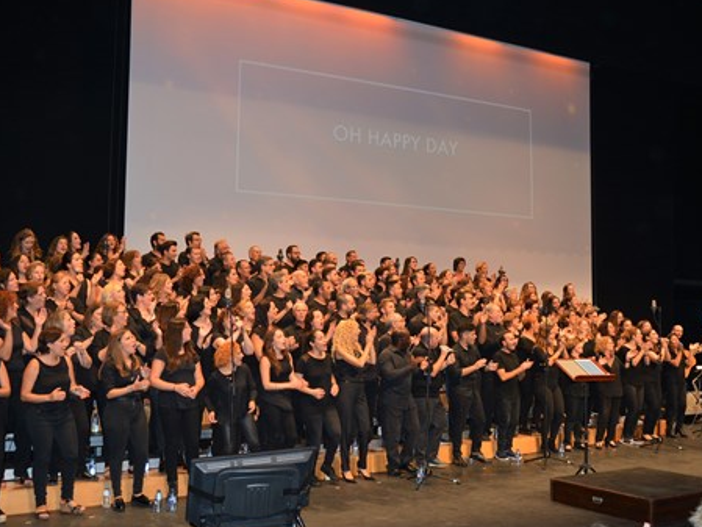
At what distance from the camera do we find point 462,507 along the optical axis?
698 centimetres

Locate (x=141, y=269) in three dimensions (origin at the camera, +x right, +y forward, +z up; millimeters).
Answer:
(-2166, 8634, -66)

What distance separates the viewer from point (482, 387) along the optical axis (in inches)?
375

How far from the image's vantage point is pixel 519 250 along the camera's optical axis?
1326 cm

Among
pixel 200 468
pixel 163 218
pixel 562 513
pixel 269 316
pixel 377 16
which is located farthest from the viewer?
pixel 377 16

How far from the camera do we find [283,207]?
11.1 meters

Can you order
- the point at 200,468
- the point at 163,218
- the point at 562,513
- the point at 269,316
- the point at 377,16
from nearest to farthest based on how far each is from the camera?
the point at 200,468 → the point at 562,513 → the point at 269,316 → the point at 163,218 → the point at 377,16

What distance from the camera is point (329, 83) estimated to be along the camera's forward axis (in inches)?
459

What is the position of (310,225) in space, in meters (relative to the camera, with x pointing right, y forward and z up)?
(-0.55, 11.30, 0.51)

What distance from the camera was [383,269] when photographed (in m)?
10.5

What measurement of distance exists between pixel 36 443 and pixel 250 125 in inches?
222

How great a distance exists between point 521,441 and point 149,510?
4.79 m

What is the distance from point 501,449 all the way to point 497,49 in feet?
22.5

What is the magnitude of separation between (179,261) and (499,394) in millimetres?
3951

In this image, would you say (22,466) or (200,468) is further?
(22,466)

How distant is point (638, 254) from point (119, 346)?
11.0m

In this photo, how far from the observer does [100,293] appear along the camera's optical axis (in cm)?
776

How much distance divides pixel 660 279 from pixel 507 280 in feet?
16.3

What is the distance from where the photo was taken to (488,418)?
958 cm

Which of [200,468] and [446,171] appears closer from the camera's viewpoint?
[200,468]

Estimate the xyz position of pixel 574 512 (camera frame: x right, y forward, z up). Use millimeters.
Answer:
(1873, 6838, -2082)

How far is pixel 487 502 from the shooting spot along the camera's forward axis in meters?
7.17
